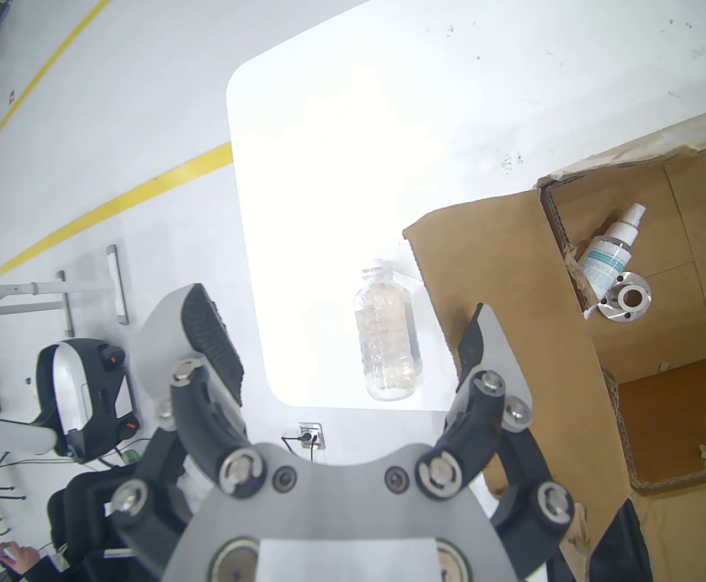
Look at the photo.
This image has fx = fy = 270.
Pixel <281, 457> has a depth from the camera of 6.0 cm.
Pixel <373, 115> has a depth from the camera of 34.0 cm.
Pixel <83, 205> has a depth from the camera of 154.6 cm.
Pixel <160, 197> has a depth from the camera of 129.4 cm.
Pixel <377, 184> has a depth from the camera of 34.9 cm.
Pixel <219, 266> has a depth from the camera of 119.0 cm.
